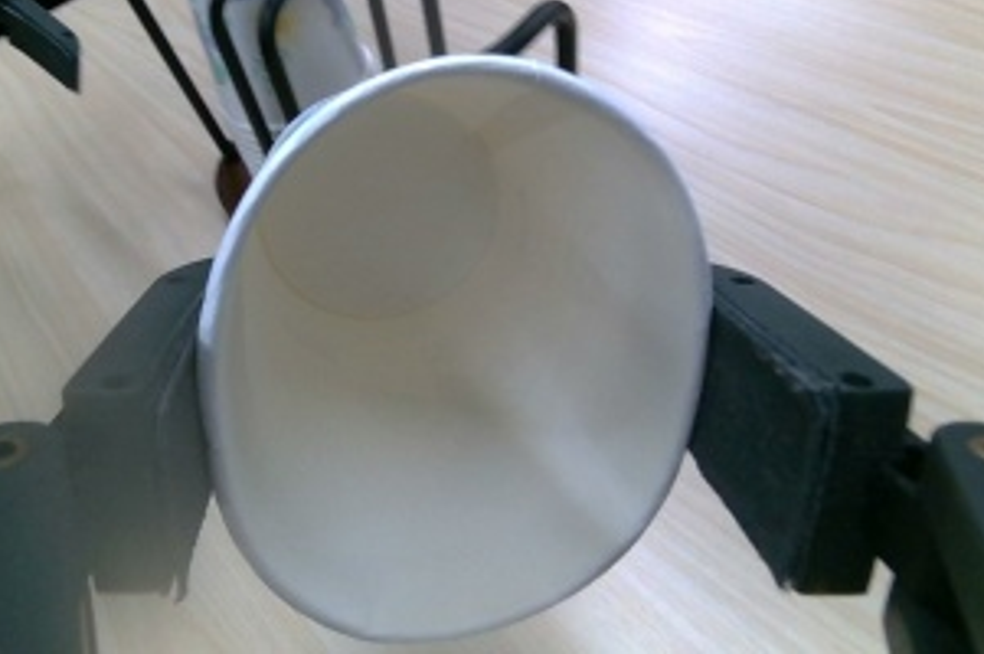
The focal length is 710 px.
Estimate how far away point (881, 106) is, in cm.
30.8
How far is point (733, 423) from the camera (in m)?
0.084
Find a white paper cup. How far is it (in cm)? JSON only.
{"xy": [456, 315], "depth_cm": 14.4}
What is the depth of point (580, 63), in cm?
37.3
